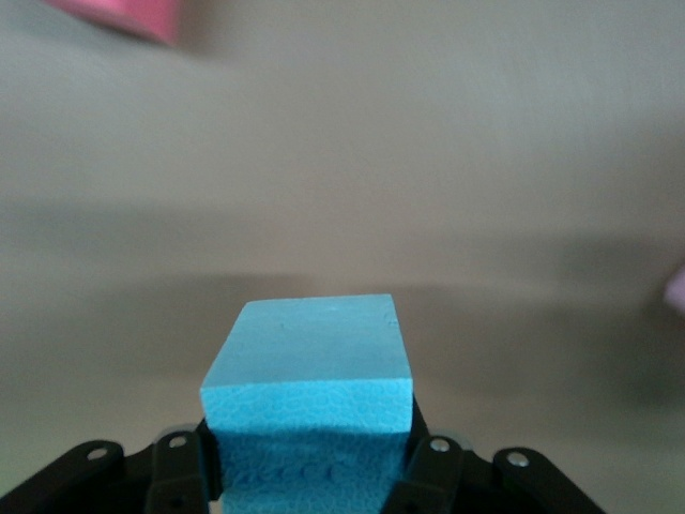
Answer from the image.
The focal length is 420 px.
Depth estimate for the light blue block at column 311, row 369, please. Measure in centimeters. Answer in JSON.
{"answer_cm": 11.8}
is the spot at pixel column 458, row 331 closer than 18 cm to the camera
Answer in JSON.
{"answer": false}
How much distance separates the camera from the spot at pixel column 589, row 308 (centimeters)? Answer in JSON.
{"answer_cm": 27.6}
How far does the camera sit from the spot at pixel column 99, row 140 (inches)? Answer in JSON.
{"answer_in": 9.7}
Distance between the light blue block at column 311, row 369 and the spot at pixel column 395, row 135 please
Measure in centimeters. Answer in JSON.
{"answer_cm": 17.1}
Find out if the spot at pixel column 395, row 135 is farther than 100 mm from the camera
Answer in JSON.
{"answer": true}
